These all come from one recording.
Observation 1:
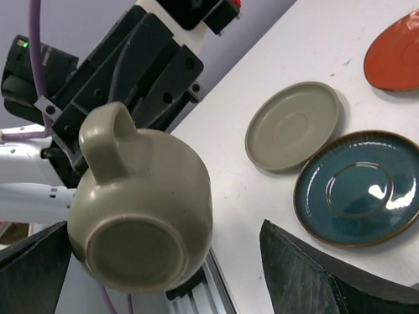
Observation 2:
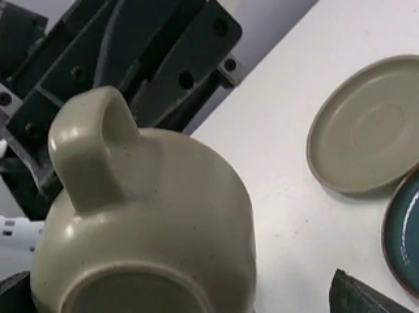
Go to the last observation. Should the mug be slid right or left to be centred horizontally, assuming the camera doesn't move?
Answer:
right
